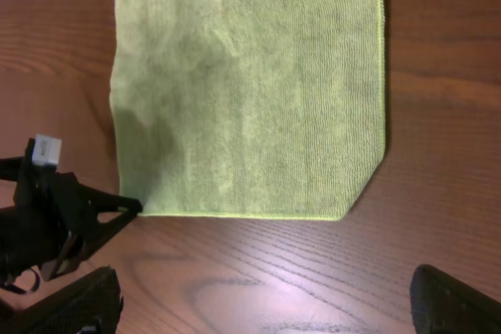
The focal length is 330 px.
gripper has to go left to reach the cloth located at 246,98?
Yes.
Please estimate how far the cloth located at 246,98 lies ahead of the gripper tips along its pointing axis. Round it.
I'd say 24 centimeters.
